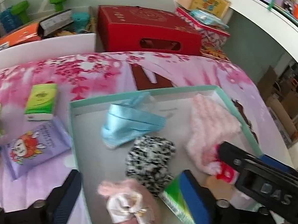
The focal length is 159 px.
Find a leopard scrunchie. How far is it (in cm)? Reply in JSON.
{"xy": [151, 156], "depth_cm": 16.6}
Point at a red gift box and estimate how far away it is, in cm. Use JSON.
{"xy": [145, 29], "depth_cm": 38.5}
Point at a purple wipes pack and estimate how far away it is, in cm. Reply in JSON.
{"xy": [34, 147], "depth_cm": 17.7}
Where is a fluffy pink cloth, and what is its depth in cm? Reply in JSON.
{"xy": [212, 128], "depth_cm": 21.0}
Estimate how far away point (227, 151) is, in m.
0.127
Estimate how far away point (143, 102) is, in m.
0.213
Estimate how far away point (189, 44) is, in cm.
44.9
